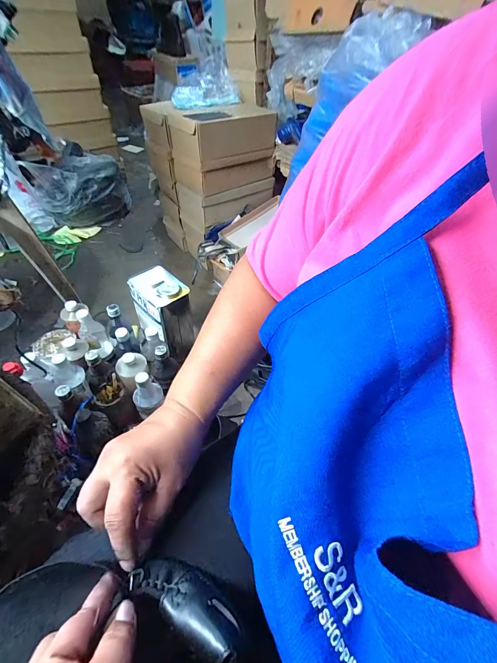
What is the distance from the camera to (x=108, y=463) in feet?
0.808

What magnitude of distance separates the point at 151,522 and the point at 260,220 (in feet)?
3.486

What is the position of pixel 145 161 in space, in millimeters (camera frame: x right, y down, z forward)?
(-697, -1150, 2063)

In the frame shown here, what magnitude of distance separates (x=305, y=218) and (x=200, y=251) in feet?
2.911

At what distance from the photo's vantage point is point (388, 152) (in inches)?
6.80

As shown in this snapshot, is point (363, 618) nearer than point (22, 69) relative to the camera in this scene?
Yes

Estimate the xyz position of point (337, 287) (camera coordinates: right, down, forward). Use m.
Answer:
(0.052, -0.025, 0.176)

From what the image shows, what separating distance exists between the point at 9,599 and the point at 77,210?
1.419 m

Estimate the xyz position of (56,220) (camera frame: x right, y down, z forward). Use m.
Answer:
(-0.821, -0.477, 1.307)

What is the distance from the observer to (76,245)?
1281mm

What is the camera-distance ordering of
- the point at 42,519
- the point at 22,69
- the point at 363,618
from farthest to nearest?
the point at 22,69 > the point at 42,519 > the point at 363,618

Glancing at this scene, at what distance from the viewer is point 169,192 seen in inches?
45.28

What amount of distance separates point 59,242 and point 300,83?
3.577 feet

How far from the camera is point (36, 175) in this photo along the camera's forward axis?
1213 mm

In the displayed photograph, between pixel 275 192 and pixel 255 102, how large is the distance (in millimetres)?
296

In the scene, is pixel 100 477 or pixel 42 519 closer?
pixel 100 477

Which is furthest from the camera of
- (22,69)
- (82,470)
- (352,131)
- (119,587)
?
(22,69)

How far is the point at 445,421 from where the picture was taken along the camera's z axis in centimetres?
14.8

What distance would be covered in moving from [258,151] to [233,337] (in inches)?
38.02

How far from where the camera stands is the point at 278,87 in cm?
99.6

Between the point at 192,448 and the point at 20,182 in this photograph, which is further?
the point at 20,182

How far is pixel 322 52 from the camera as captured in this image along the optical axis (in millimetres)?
789

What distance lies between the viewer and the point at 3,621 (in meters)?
0.214
